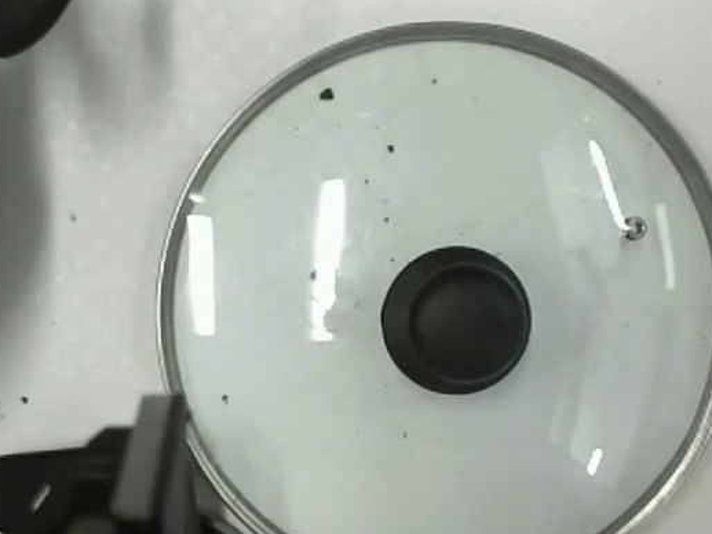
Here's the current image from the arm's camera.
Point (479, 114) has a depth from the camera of 0.465 metres.
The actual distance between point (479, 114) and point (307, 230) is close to 0.093 metres.
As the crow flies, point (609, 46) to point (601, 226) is 0.081 metres.
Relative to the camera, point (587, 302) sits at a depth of 0.470 metres.
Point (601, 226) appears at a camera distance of 0.469 metres.
